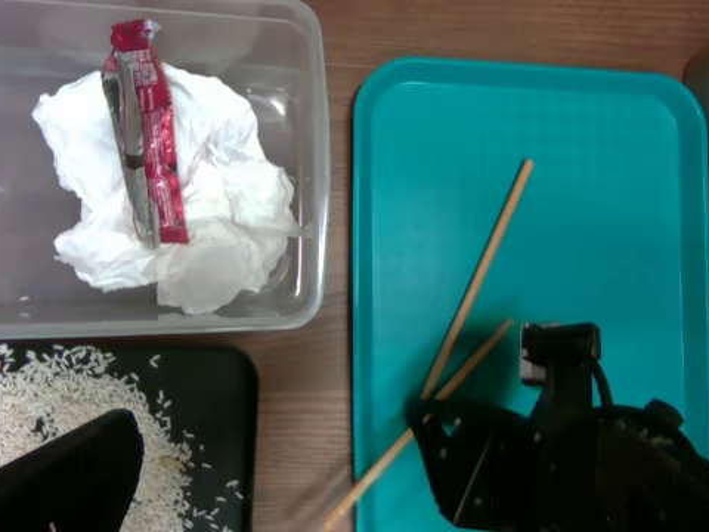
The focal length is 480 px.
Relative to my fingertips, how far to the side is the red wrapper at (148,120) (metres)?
0.126 meters left.
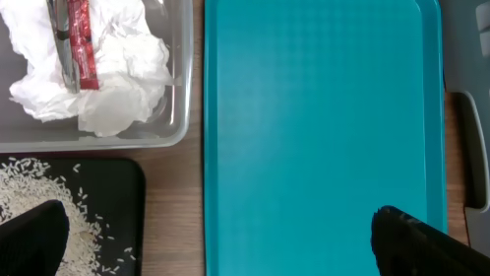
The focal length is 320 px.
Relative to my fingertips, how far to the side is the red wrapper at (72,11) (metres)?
0.127 meters left.
